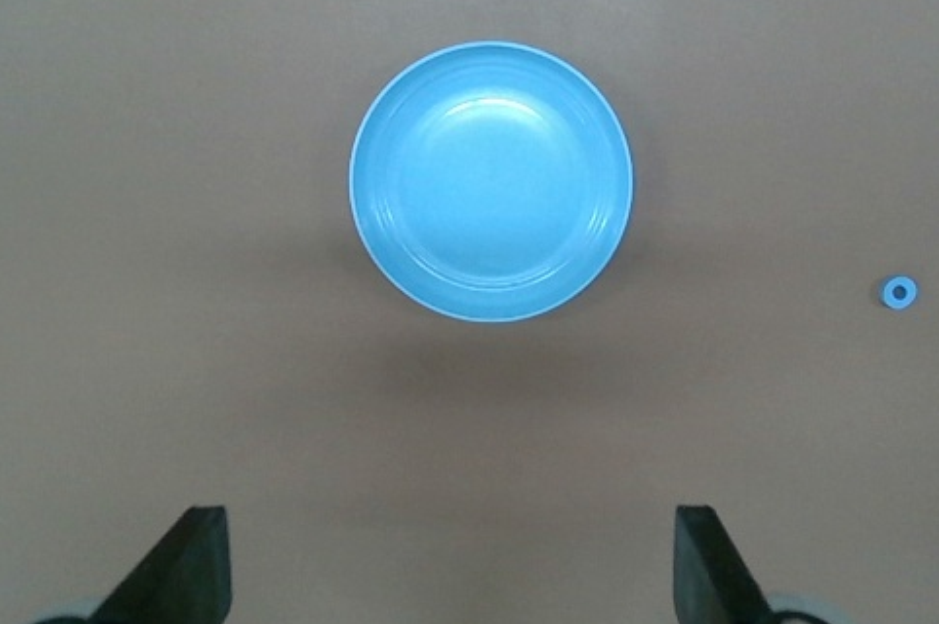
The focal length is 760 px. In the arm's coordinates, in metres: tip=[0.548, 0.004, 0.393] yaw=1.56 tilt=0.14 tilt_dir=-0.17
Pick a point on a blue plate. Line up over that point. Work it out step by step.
Blue plate: at (489, 170)
Where the gripper would land: (498, 203)
Error right in the image ≈ -0.007 m
Error up in the image ≈ 0.024 m
Image right, in the arm's axes = (cos(yaw), sin(yaw)) = (cos(1.56), sin(1.56)) = (0.011, 1.000)
Image up, in the arm's axes = (-sin(yaw), cos(yaw)) = (-1.000, 0.011)
Move = error right · image right + error up · image up = -0.007 · (0.011, 1.000) + 0.024 · (-1.000, 0.011) = (-0.024, -0.007) m
Target = tip + move = (0.548, 0.004) + (-0.024, -0.007) = (0.524, -0.003) m
Distance to move = √((-0.024)² + (-0.007)²) = 0.025 m
Lined up before moving (within 0.02 m)? 0.025 ≥ 0.02, so no
